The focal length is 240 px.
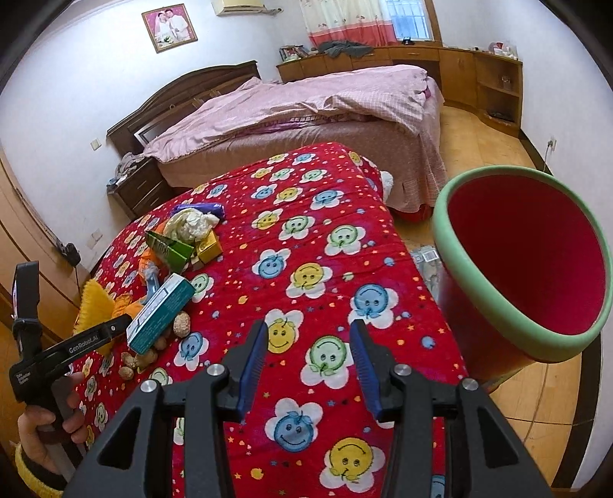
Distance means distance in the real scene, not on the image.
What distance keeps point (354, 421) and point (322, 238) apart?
0.16m

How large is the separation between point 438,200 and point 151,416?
26.0cm

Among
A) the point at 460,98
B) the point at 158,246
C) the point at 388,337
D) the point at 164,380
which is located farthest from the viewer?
the point at 460,98

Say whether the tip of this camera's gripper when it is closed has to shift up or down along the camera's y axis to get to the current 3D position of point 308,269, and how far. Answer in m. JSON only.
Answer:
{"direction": "up", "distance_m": 0.034}

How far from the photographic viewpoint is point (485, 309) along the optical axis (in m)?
0.13

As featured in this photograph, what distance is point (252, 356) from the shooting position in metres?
0.09

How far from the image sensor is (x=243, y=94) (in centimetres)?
189.5

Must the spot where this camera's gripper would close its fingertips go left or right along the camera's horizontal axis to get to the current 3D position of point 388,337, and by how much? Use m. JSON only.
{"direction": "right", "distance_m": 0.054}

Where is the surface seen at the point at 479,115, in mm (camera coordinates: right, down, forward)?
(1844, -1614, 1615)

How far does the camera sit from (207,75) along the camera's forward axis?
177.6cm

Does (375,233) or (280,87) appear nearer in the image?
(375,233)

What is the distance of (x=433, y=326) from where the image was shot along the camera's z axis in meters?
0.14

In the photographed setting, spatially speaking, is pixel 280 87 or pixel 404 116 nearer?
pixel 404 116

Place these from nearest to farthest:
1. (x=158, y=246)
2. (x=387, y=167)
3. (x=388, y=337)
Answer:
(x=388, y=337) → (x=158, y=246) → (x=387, y=167)

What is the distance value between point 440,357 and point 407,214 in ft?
2.78

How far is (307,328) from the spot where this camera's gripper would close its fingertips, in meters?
0.04

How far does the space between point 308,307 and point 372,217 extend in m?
0.11

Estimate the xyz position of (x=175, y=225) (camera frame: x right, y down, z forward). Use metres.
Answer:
(-0.159, -0.049, 0.249)

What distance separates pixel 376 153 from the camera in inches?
29.11

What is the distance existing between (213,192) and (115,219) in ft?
6.45

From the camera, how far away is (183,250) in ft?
0.80

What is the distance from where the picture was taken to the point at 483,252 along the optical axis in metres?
0.30

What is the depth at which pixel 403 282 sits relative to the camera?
171 mm

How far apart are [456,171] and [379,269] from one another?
1.40m

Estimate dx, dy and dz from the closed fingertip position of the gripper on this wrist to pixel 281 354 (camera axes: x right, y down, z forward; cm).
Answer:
(-2.0, 2.8, 3.4)

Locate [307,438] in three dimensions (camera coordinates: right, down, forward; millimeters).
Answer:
(0, 108, 119)

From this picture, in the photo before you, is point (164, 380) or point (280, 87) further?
point (280, 87)
